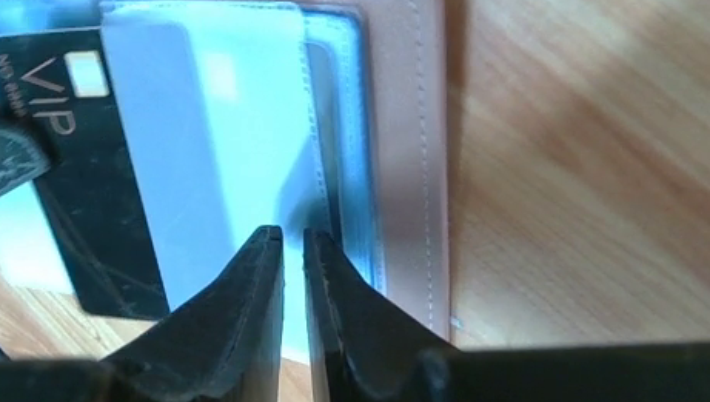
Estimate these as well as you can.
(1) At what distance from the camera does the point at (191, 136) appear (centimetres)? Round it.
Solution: 15 centimetres
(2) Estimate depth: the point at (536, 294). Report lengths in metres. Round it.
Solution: 0.14 metres
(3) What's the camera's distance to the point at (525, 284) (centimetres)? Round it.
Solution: 14 centimetres
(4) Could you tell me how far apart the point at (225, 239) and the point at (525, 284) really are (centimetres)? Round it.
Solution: 7 centimetres
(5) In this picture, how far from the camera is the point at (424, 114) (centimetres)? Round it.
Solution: 13 centimetres
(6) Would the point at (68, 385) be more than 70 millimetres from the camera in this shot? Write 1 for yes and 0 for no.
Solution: 0
